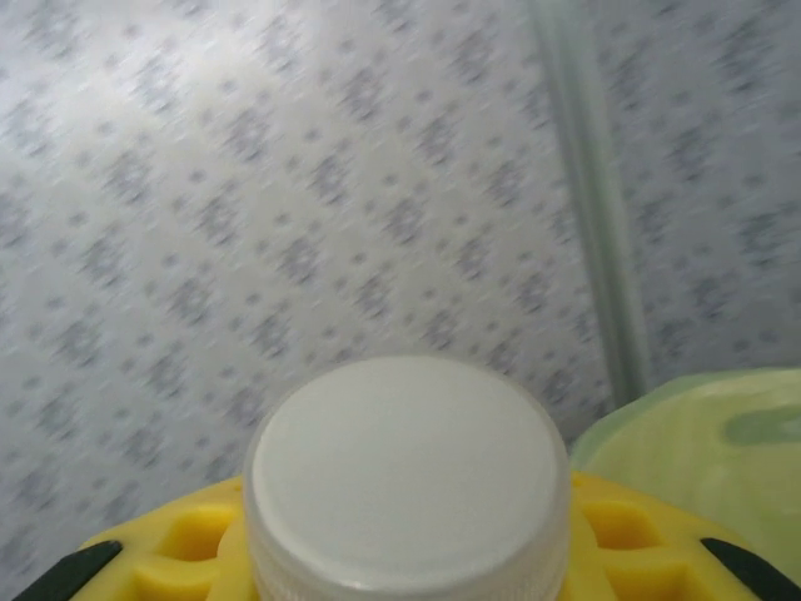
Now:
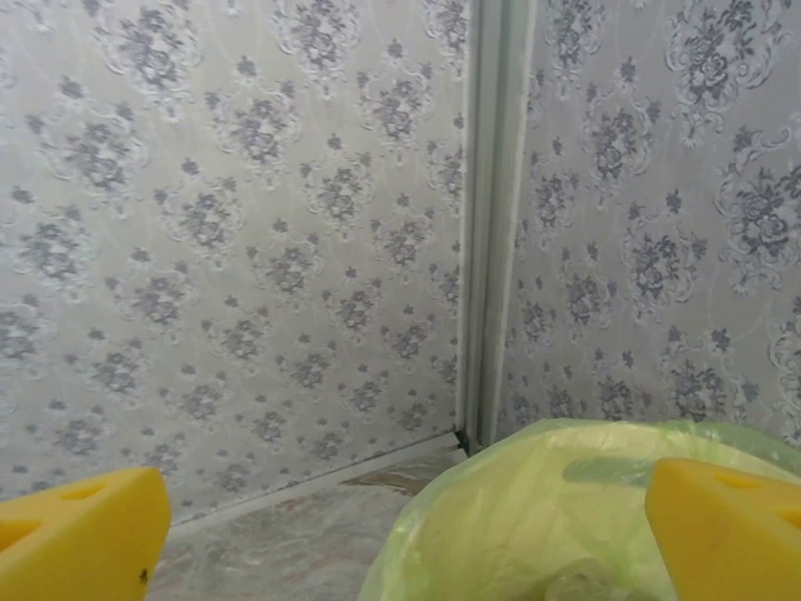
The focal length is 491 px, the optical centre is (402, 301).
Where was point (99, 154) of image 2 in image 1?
[299, 260]
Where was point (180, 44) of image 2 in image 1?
[346, 174]
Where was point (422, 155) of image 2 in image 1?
[532, 216]
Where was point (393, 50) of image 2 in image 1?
[492, 143]
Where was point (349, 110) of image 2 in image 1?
[467, 194]
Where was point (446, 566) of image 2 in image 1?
hidden
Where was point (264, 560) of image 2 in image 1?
out of view
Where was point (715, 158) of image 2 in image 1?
[772, 133]
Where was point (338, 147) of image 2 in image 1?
[463, 223]
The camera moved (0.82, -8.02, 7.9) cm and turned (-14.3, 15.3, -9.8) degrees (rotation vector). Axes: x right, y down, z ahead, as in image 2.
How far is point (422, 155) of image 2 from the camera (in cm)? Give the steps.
Match in image 1: (532, 216)
Lens distortion: small
Corrected for the turn = (532, 216) rotated by (14.3, -15.3, 9.8) degrees = (426, 101)
Parallax in y = 101 - 155 = -54 px
Pixels from centre = 101 - 301 = -200 px
Depth = (focal length × move down - pixels from centre × move ahead) / parallax = (491 × (-8.02) - (-200) × 7.9) / (-54) = (-3937.82 - (-1580)) / (-54) = -2357.82 / (-54) = 43.7 cm
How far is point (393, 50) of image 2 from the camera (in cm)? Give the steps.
Match in image 1: (492, 143)
Lens distortion: small
Corrected for the turn = (492, 143) rotated by (14.3, -15.3, 9.8) degrees = (402, 7)
Parallax in y = 7 - 50 = -43 px
Pixels from centre = 7 - 301 = -294 px
Depth = (focal length × move down - pixels from centre × move ahead) / parallax = (491 × (-8.02) - (-294) × 7.9) / (-43) = (-3937.82 - (-2322.6)) / (-43) = -1615.22 / (-43) = 37.6 cm
